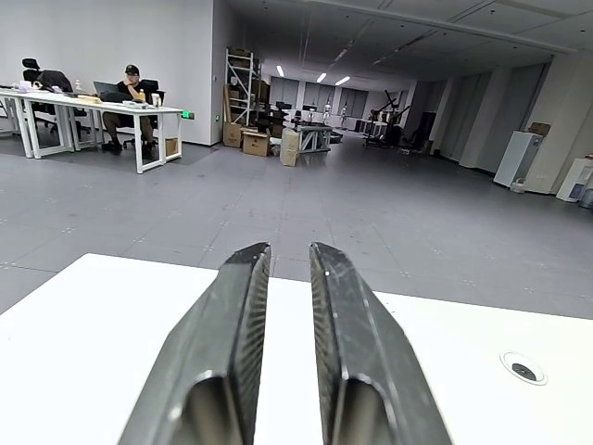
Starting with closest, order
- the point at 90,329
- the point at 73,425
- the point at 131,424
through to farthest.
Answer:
the point at 131,424, the point at 73,425, the point at 90,329

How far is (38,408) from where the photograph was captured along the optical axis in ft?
0.839

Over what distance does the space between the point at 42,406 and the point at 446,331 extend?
50.4 cm

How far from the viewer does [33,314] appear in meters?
0.350

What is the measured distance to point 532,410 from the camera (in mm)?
332

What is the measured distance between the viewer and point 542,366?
1.310 feet

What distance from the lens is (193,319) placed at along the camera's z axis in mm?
61

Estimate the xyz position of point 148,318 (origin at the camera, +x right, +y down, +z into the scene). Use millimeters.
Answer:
(-195, 108, 374)

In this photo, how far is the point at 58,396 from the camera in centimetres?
26.9

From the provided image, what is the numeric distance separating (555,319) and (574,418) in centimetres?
23.7

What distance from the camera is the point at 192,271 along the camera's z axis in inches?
18.87

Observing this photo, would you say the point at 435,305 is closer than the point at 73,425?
No

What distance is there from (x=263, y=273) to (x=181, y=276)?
42.5 cm

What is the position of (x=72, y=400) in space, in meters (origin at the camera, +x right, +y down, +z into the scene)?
(-0.214, 0.157, 0.268)

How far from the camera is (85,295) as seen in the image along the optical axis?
1.292 ft

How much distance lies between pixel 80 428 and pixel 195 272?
25.6 cm

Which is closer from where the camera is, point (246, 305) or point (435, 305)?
point (246, 305)

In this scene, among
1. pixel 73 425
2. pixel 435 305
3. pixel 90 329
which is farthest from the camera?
pixel 435 305

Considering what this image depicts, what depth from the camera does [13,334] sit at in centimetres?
32.0

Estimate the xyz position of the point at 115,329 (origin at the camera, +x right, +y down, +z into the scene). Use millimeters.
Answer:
(-225, 115, 351)

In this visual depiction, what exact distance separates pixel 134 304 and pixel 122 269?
0.310 feet

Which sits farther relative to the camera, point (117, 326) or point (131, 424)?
point (117, 326)

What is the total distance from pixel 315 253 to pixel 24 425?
1.090 feet
